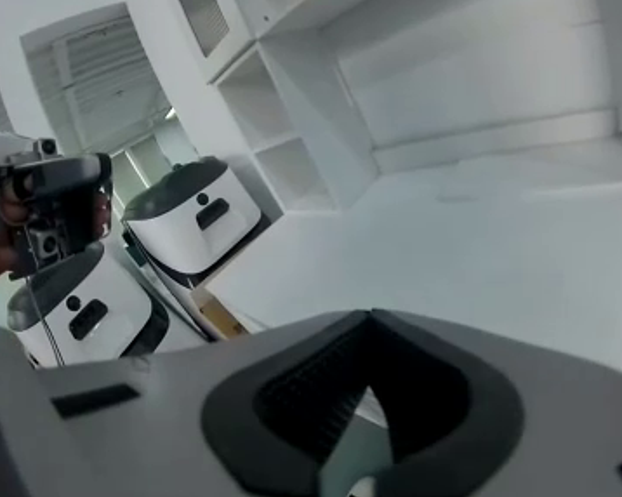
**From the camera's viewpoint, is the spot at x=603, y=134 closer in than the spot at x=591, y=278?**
No.

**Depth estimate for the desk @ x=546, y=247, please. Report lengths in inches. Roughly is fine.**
Approximately 11 in.

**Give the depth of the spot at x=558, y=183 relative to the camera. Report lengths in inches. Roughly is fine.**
Approximately 13 in.

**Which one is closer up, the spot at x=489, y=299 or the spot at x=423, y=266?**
The spot at x=489, y=299.

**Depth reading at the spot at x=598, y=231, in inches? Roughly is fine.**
Approximately 9 in.

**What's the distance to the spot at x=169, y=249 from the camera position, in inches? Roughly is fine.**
Approximately 43 in.

